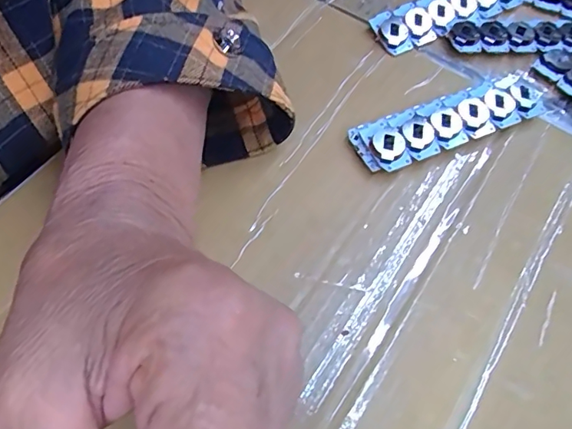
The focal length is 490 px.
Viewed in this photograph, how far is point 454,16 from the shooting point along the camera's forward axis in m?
0.315

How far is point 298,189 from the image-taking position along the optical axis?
251 millimetres

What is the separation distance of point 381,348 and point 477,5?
0.772 feet

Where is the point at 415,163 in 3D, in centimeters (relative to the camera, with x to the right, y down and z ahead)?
(6.8, -2.6, 25.9)

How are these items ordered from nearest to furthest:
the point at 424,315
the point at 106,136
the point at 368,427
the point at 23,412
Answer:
the point at 23,412, the point at 106,136, the point at 368,427, the point at 424,315

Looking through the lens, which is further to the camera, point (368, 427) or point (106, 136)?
point (368, 427)

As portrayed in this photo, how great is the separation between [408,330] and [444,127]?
0.366 ft

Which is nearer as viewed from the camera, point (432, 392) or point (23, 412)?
point (23, 412)

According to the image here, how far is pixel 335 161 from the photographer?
263mm

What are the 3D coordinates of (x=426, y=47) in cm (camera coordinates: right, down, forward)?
(8.7, -10.3, 30.8)

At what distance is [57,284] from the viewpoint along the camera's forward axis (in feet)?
0.405

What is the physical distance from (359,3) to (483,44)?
0.273 feet

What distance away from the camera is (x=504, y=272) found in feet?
0.769

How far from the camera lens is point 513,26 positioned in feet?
1.016

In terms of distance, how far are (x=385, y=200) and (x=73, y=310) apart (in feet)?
0.560

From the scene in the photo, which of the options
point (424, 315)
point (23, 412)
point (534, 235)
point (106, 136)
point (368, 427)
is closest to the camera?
point (23, 412)

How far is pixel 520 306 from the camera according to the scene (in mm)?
230

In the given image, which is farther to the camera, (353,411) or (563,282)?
(563,282)

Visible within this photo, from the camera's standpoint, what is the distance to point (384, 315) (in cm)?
22.2

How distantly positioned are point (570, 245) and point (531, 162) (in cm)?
5.0

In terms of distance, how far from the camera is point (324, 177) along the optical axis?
257mm

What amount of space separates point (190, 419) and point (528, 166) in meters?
0.240

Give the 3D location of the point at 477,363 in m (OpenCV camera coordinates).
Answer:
(0.083, 0.065, 0.214)
